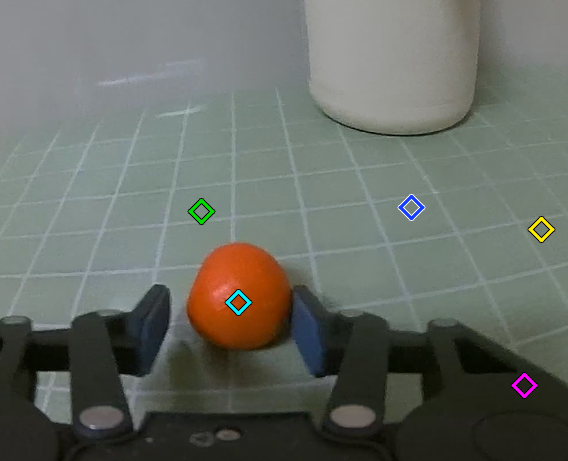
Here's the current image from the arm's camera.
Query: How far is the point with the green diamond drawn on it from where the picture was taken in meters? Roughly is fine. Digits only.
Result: 0.23
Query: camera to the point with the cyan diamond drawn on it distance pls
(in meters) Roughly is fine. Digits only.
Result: 0.14
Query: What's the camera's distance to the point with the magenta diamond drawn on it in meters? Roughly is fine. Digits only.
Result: 0.06
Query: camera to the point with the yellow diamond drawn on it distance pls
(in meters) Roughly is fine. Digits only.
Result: 0.19
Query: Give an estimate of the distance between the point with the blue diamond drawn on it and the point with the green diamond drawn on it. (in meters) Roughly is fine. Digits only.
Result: 0.11
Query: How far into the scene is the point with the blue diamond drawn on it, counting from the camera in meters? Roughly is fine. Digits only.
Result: 0.22
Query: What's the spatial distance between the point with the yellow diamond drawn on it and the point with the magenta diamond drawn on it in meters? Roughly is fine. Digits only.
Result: 0.16
